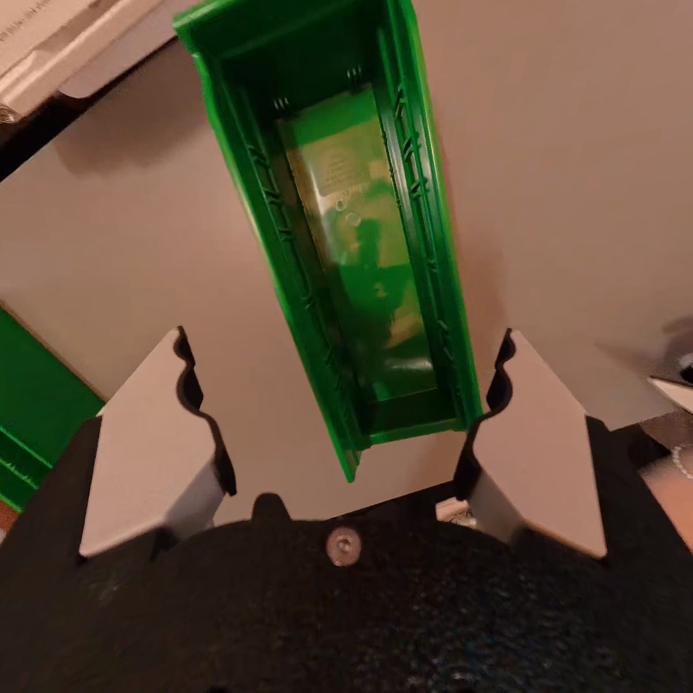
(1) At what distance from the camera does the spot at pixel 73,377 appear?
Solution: around 38.9 cm
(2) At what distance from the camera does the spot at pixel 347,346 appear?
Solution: around 27.3 cm
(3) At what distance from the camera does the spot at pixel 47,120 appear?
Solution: around 28.5 cm
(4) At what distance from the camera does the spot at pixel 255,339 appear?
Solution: around 35.8 cm
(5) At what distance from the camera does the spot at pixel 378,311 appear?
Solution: around 25.9 cm
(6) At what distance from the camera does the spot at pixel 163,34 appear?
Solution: around 25.0 cm
